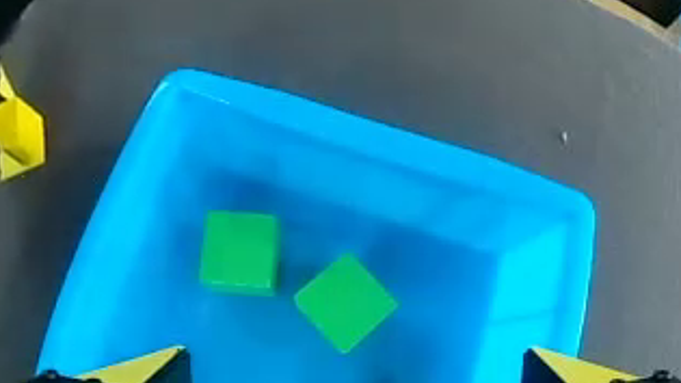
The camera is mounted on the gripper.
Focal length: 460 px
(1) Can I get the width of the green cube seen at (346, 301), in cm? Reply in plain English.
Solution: The true width of the green cube seen at (346, 301) is 2.9 cm.
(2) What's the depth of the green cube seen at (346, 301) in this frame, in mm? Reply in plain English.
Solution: Along the camera's viewing axis, the green cube seen at (346, 301) is 168 mm out.
